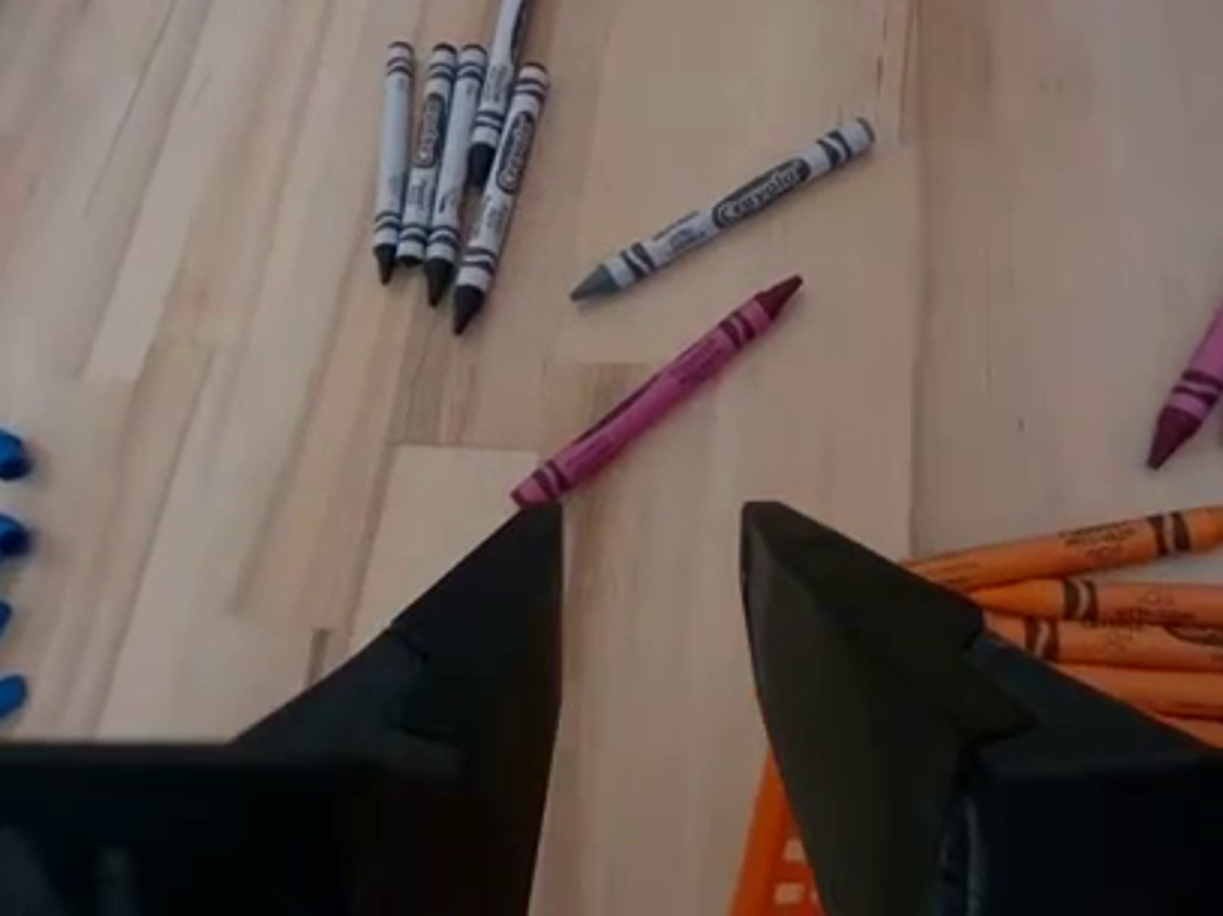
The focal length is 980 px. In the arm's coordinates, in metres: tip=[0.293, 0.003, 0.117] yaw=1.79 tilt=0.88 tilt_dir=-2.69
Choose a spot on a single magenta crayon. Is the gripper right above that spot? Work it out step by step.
Single magenta crayon: pixel (659, 397)
Where the gripper would land: (778, 729)
Gap right in the picture ≈ -0.021 m
Gap up in the picture ≈ 0.080 m
Picture right, in the arm's axes = (cos(yaw), sin(yaw)) = (cos(1.79), sin(1.79)) = (-0.217, 0.976)
Picture up, in the arm's axes = (-sin(yaw), cos(yaw)) = (-0.976, -0.217)
Move = gap right × picture right + gap up × picture up = -0.021 × (-0.217, 0.976) + 0.080 × (-0.976, -0.217) = (-0.074, -0.038) m
Goal = tip + move = (0.293, 0.003) + (-0.074, -0.038) = (0.219, -0.035) m
Length of the move = √((-0.074)² + (-0.038)²) = 0.083 m
Lined up (within 0.02 m)? 0.083 ≥ 0.02, so no
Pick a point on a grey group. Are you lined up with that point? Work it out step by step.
Grey group: pixel (449, 136)
Where the gripper would land: (778, 729)
Gap right in the picture ≈ -0.081 m
Gap up in the picture ≈ 0.174 m
Picture right, in the arm's axes = (cos(yaw), sin(yaw)) = (cos(1.79), sin(1.79)) = (-0.217, 0.976)
Picture up, in the arm's axes = (-sin(yaw), cos(yaw)) = (-0.976, -0.217)
Move = gap right × picture right + gap up × picture up = -0.081 × (-0.217, 0.976) + 0.174 × (-0.976, -0.217) = (-0.152, -0.117) m
Goal = tip + move = (0.293, 0.003) + (-0.152, -0.117) = (0.141, -0.114) m
Length of the move = √((-0.152)² + (-0.117)²) = 0.192 m
Lined up (within 0.02 m)? 0.192 ≥ 0.02, so no
